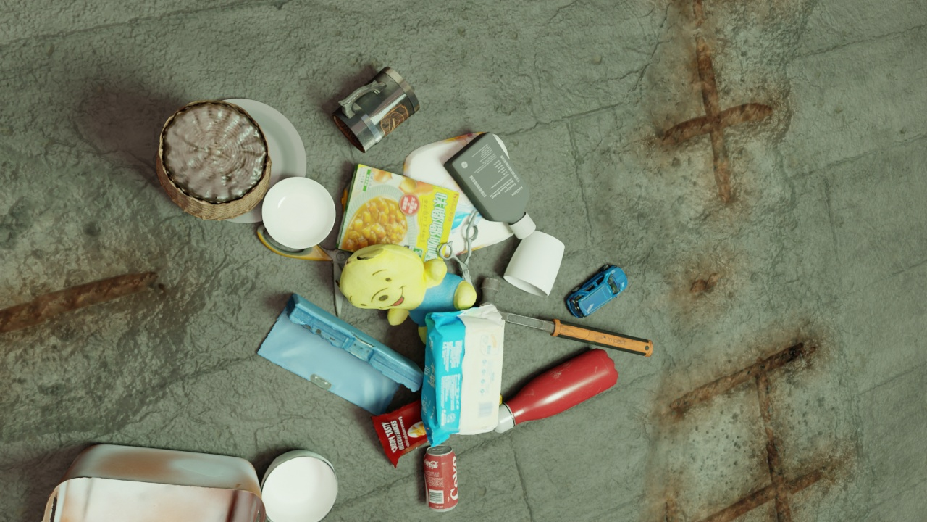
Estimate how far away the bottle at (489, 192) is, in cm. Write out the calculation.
Edge pixels: (465, 145), (532, 233)
Physical size ≈ 17.7 cm
Size in the image = √((532 − 465)² + (233 − 145)²) = 111 px
Focal length ≈ 660 px
Distance from the camera = focal length × physical size ÷ size in the image = 660 × 17.7 ÷ 111 = 105.2 cm
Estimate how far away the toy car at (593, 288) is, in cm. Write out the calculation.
Edge pixels: (570, 313), (623, 270)
Physical size ≈ 12.0 cm
Size in the image = √((623 − 570)² + (313 − 270)²) = 68 px
Distance from the camera = focal length × physical size ÷ size in the image = 660 × 12.0 ÷ 68 = 116.5 cm
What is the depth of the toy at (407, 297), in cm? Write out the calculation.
Edge pixels: (357, 250), (469, 308)
Physical size ≈ 19.1 cm
Size in the image = √((469 − 357)² + (308 − 250)²) = 126 px
Distance from the camera = focal length × physical size ÷ size in the image = 660 × 19.1 ÷ 126 = 100.0 cm
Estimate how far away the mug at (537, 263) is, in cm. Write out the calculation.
Edge pixels: (547, 233), (524, 291)
Physical size ≈ 10.4 cm
Size in the image = √((547 − 524)² + (291 − 233)²) = 62 px
Distance from the camera = focal length × physical size ÷ size in the image = 660 × 10.4 ÷ 62 = 110.7 cm
